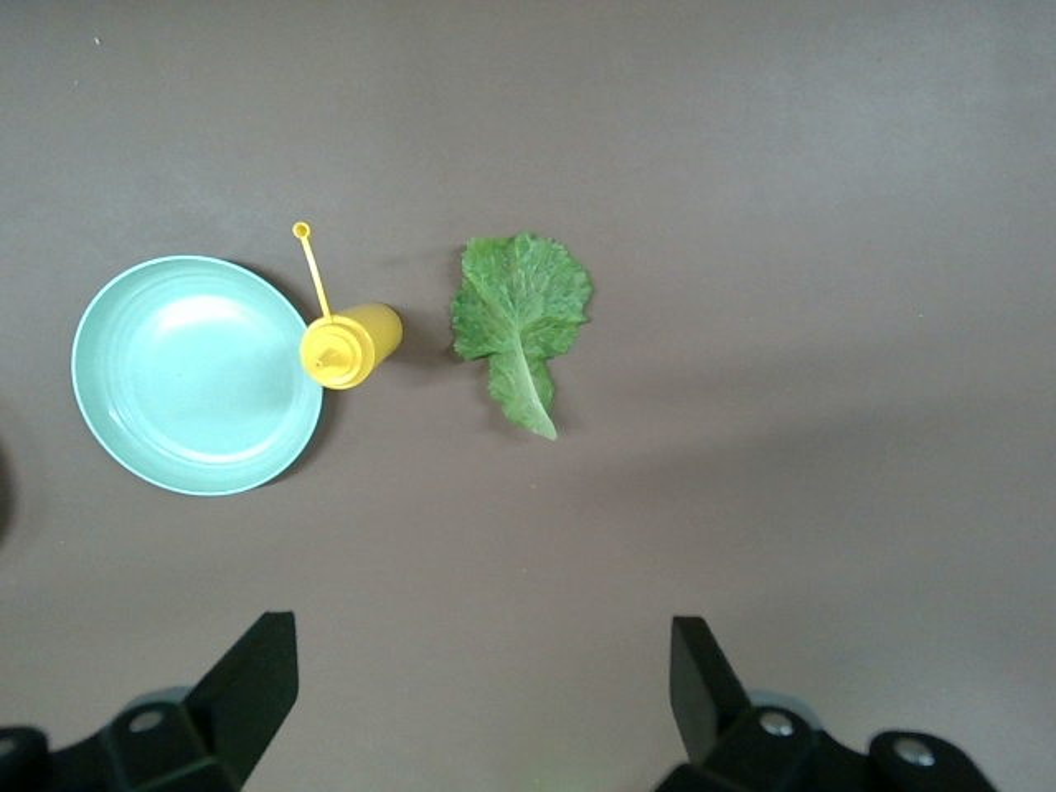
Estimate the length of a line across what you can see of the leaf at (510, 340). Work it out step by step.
True size ≈ 13.8 cm
Edges: (495, 398), (538, 238)
Size in pixels = √((538 − 495)² + (398 − 238)²) = 166 px
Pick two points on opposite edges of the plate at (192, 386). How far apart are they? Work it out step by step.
True size ≈ 19.8 cm
Edges: (164, 257), (224, 494)
Size in pixels = √((224 − 164)² + (494 − 257)²) = 244 px
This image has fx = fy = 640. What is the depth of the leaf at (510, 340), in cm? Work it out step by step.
Distance = focal length × true size ÷ size in pixels = 640 × 13.8 ÷ 166 = 53.2 cm
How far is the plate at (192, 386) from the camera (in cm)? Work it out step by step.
Distance = focal length × true size ÷ size in pixels = 640 × 19.8 ÷ 244 = 51.9 cm
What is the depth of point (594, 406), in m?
0.568
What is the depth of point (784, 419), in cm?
58.1
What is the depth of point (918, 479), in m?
0.601
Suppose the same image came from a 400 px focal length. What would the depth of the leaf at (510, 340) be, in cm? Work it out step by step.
Distance = focal length × true size ÷ size in pixels = 400 × 13.8 ÷ 166 = 33.3 cm
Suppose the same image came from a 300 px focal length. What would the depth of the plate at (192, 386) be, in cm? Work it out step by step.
Distance = focal length × true size ÷ size in pixels = 300 × 19.8 ÷ 244 = 24.3 cm
